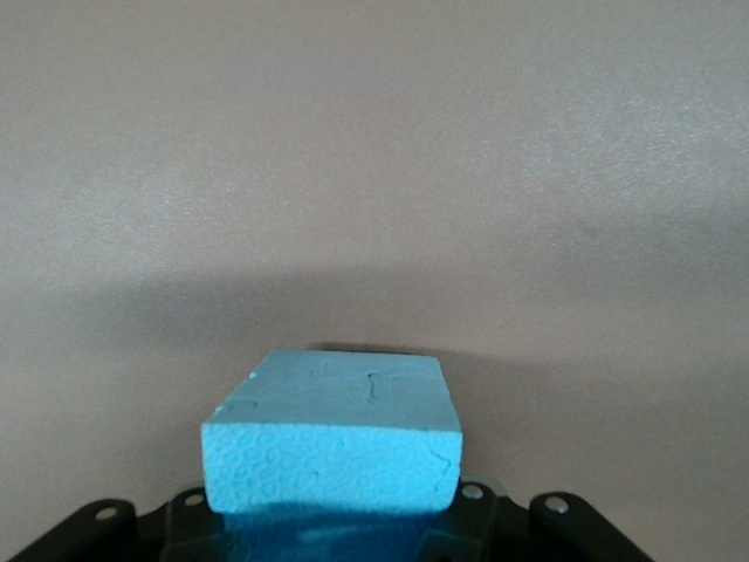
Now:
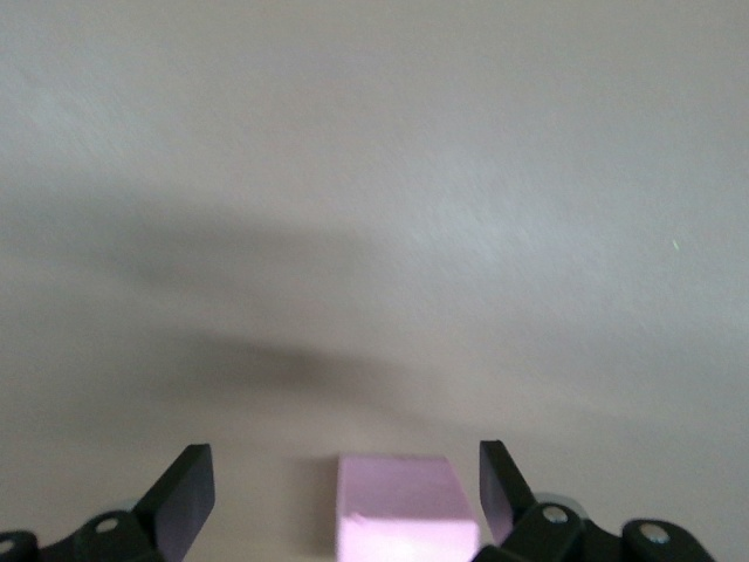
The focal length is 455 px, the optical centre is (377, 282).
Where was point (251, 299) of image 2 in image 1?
out of view
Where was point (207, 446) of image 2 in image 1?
on the gripper
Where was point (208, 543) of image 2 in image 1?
out of view
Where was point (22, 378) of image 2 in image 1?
[697, 363]
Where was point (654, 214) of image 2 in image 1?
out of view
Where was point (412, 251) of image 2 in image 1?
out of view
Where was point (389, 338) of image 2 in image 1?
out of view
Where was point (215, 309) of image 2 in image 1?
out of view
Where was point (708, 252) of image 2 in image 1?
out of view
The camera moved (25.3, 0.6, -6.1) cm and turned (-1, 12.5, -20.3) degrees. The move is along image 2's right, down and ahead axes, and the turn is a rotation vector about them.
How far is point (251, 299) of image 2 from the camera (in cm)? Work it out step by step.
Same point in image 1: out of view, so can't triangulate
Depth by eye ≈ 24.6 cm
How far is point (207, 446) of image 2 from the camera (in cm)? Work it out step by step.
Same point in image 1: it moves with the camera, so can't triangulate
Depth by eye ≈ 14.7 cm
